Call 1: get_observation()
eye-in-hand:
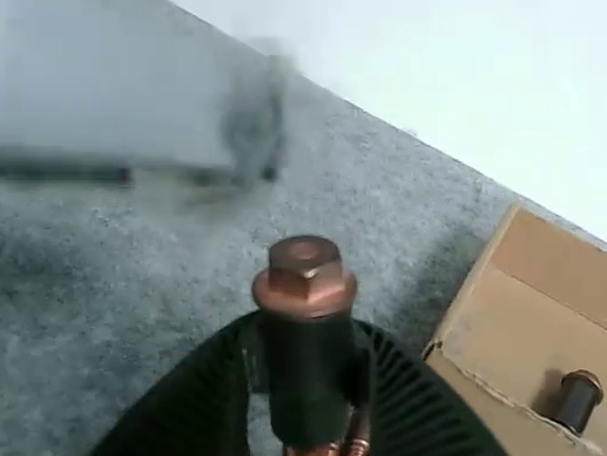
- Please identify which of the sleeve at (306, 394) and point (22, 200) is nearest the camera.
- The sleeve at (306, 394) sits closer.
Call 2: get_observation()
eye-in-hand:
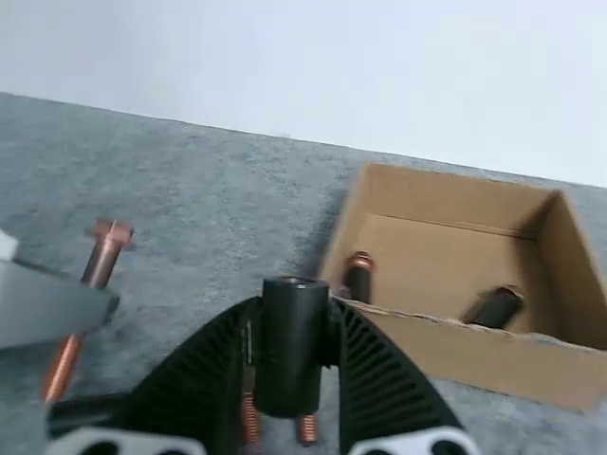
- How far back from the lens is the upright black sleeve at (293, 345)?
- 0.117 m.
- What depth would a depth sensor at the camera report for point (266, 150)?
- Approximately 0.475 m.
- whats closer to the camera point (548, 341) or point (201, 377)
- Point (201, 377), it seems.
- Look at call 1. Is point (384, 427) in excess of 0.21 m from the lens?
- no
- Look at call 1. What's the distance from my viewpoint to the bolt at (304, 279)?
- It's about 0.101 m away.
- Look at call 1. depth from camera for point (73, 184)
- About 0.318 m from the camera.
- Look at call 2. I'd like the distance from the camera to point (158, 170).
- About 0.433 m from the camera.
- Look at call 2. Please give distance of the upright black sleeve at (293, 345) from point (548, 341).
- Around 0.149 m.
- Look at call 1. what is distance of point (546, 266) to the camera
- That's 0.337 m.
